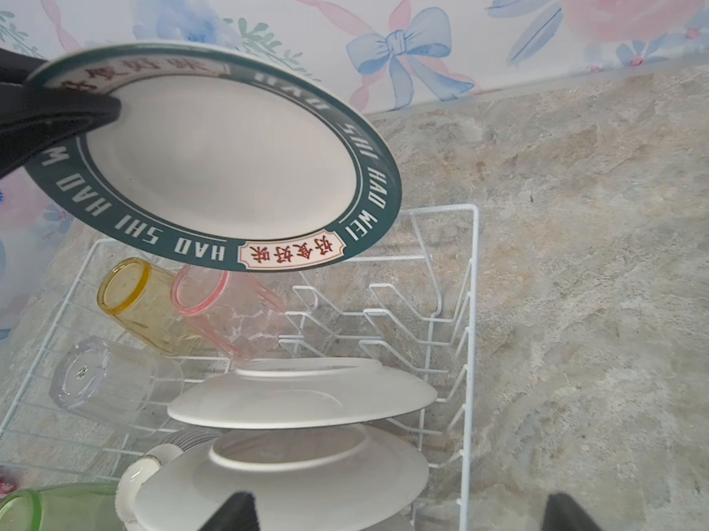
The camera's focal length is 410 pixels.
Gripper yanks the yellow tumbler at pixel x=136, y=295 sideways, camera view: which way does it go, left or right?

right

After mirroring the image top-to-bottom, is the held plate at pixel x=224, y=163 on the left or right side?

left

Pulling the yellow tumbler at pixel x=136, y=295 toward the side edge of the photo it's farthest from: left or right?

right

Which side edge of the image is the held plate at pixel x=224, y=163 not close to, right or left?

right

